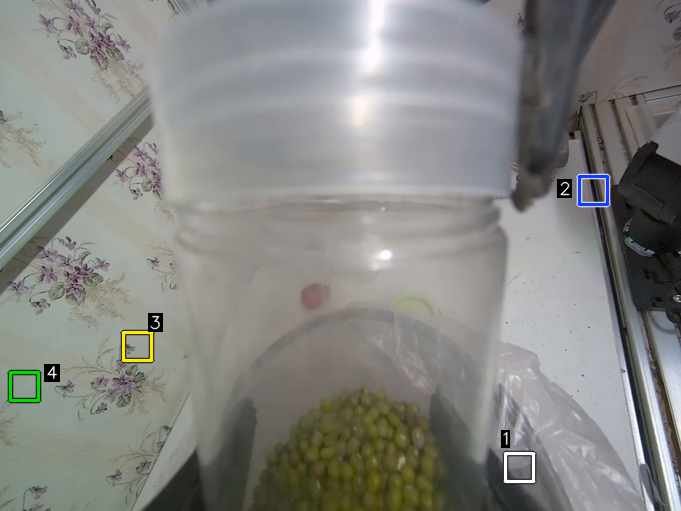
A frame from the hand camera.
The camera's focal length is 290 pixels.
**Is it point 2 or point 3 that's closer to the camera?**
Point 2.

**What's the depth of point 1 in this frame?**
5.4 in.

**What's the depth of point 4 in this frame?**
17.2 in.

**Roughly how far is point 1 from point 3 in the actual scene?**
25.3 in.

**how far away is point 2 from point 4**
37.1 in.

